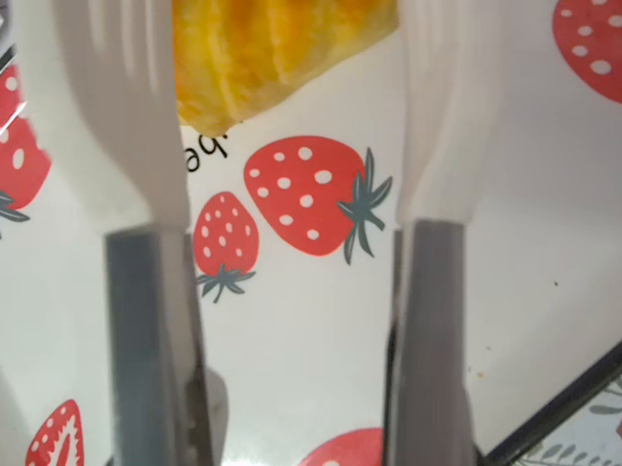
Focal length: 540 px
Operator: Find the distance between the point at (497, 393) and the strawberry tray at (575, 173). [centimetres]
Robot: 8.1
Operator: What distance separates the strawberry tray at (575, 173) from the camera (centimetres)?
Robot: 20.2
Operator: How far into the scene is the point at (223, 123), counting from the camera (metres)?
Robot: 0.217
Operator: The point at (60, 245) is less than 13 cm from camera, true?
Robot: Nope.
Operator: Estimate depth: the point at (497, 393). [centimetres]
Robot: 21.3
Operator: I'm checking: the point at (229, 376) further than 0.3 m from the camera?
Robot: Nope.
